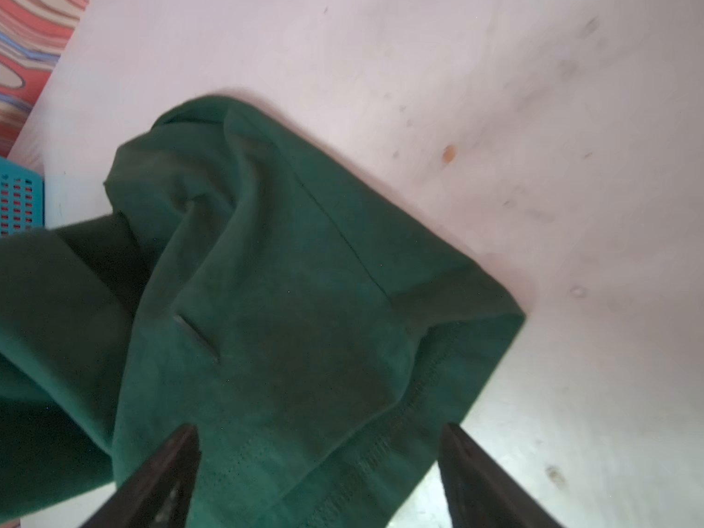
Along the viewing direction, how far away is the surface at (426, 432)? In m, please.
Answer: Somewhere near 0.149 metres.
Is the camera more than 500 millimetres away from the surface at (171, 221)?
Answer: No.
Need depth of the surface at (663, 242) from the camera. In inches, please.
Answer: That's 4.9 inches.
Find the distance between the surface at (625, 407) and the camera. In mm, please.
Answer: Close to 128 millimetres.
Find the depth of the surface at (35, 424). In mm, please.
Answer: 146 millimetres from the camera.
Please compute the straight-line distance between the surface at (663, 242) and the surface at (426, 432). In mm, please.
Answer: About 112 millimetres.
